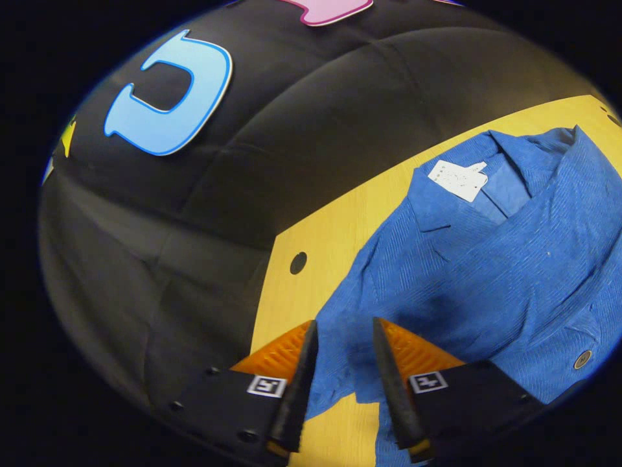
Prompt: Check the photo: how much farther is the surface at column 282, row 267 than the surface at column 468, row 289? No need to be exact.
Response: 335 millimetres

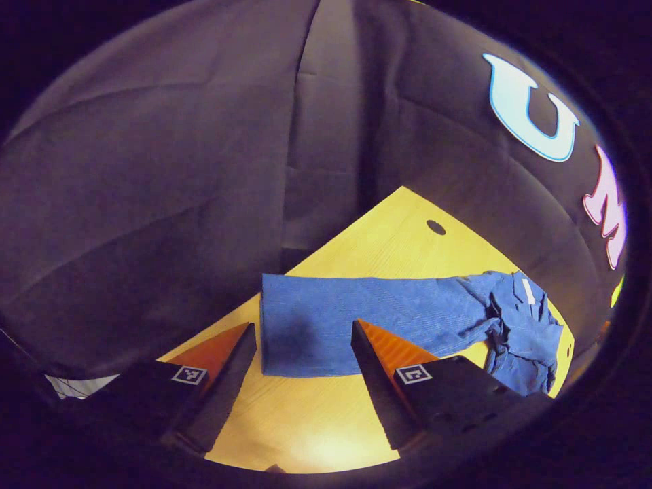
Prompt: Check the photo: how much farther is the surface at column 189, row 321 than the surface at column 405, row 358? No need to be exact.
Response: 397 millimetres

